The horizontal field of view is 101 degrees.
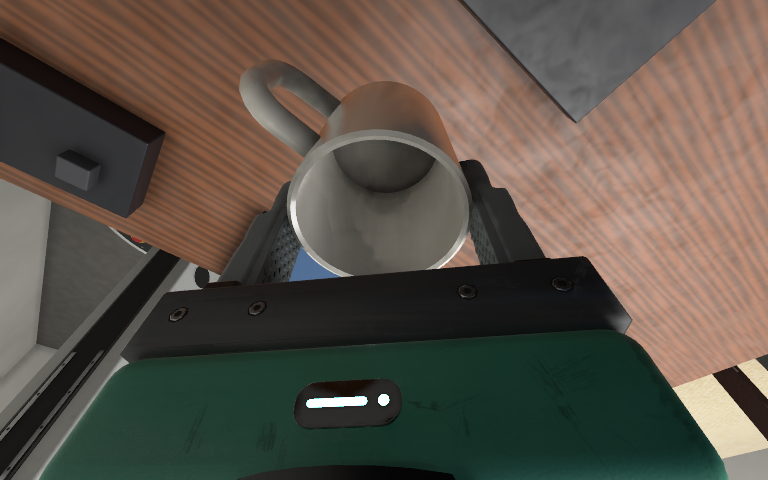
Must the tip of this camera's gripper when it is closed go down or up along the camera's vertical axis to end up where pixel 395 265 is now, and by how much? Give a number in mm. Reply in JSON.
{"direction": "down", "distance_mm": 40}

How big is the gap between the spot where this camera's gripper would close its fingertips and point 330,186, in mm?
34

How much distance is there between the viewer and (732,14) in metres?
0.281

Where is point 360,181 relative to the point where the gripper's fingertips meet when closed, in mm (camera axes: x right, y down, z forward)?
(-14, -12, 45)

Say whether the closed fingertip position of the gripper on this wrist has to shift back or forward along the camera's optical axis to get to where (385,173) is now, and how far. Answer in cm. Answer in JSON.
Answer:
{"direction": "forward", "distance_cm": 4.1}

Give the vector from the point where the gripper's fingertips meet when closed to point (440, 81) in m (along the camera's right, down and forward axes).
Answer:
(0.058, -0.133, 0.155)

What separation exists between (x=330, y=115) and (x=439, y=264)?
0.314 ft

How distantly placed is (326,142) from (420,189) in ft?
0.322

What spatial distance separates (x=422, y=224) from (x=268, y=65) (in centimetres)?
10.3

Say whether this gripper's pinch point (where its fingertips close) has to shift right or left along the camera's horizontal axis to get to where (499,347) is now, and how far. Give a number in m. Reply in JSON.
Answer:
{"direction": "right", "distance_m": 0.023}

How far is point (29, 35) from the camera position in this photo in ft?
0.975

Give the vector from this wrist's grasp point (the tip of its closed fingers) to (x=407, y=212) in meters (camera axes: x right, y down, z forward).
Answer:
(0.016, 0.010, 0.027)

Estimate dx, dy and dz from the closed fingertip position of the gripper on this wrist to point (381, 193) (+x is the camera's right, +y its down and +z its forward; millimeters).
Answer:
(0, -4, 49)

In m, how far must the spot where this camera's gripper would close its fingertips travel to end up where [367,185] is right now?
0.049

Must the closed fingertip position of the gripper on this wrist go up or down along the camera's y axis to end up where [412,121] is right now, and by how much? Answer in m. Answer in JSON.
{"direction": "up", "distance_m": 0.018}

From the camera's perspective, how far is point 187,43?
0.984 ft

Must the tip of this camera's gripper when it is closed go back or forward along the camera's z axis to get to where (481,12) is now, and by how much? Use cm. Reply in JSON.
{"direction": "forward", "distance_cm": 10.2}

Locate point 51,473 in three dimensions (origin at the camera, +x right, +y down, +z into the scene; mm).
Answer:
(-56, 39, 53)

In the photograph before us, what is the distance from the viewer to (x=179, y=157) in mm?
372

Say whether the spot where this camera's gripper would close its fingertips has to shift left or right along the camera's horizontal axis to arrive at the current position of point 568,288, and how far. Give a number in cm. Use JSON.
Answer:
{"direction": "right", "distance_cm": 4.2}
